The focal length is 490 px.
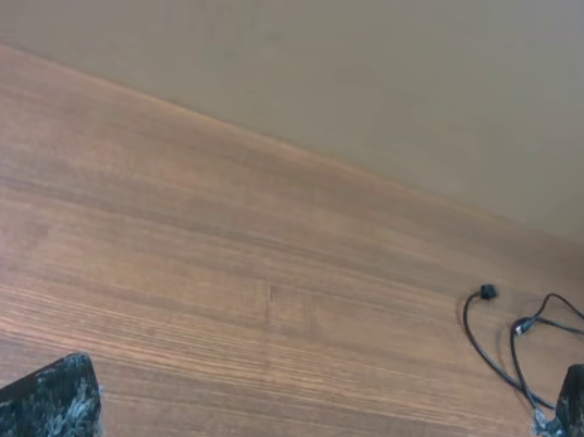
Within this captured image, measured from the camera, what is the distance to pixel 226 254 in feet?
1.307

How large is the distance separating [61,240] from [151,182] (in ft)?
0.370

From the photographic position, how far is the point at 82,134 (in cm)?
46.3

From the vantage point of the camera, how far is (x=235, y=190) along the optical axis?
0.484 metres

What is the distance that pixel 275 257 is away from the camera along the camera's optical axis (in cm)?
41.8

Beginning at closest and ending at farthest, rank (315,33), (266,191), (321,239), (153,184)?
(153,184)
(321,239)
(266,191)
(315,33)

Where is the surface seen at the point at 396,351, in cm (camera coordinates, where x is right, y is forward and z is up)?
(8.3, 37.7, -10.4)

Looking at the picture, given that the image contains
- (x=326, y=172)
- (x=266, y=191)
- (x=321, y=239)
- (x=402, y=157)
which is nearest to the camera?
(x=321, y=239)

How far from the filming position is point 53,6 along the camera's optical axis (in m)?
0.536

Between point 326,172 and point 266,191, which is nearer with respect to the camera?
point 266,191

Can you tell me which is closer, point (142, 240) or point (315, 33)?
point (142, 240)

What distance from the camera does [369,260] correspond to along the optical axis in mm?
470

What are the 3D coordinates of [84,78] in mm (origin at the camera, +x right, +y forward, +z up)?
(-230, 557, 157)

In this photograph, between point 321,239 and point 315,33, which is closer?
point 321,239

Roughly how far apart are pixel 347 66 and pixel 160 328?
39.1 cm

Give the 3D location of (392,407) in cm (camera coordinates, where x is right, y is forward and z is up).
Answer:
(6.9, 32.7, -12.9)

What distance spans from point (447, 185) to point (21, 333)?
0.550 metres

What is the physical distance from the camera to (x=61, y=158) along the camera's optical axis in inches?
16.59

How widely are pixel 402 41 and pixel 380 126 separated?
0.109 metres

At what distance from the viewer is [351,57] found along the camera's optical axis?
22.30 inches

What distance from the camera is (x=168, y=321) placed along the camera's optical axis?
32.1cm

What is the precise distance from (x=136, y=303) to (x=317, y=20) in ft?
1.241

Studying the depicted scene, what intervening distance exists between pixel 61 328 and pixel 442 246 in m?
0.405
